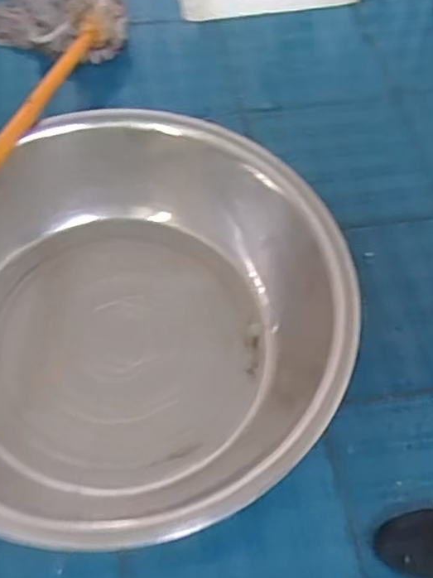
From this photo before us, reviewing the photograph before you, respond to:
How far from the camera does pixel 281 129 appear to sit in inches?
48.15

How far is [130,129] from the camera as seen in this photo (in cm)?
100.0

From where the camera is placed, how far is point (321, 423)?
738mm

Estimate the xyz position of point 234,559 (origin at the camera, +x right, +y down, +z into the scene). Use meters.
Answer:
(0.022, 0.336, 0.787)

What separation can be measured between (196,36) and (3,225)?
2.251 ft

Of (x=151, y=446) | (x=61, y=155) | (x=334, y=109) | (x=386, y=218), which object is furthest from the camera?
(x=334, y=109)

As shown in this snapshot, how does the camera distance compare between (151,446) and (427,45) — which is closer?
(151,446)

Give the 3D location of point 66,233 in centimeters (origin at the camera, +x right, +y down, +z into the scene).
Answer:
(-24.8, -9.1, 103.2)

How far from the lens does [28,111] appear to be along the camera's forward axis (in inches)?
38.12

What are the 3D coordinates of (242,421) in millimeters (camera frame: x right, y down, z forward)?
(35, 185, 890)

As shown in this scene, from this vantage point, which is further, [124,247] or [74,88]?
[74,88]

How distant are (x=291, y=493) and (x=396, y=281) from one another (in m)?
0.39

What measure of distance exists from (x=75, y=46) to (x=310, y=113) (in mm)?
473

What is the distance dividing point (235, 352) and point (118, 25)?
0.74 m

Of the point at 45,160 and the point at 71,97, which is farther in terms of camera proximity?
the point at 71,97

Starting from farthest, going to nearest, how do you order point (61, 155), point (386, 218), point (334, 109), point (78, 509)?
1. point (334, 109)
2. point (386, 218)
3. point (61, 155)
4. point (78, 509)

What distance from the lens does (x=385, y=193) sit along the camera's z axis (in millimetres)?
1139

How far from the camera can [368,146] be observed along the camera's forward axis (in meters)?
1.21

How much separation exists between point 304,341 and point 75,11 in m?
0.81

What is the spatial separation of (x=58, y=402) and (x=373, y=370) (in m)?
0.46

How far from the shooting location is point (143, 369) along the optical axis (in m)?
0.95

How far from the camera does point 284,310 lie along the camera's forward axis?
0.94 meters

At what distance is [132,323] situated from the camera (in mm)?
993
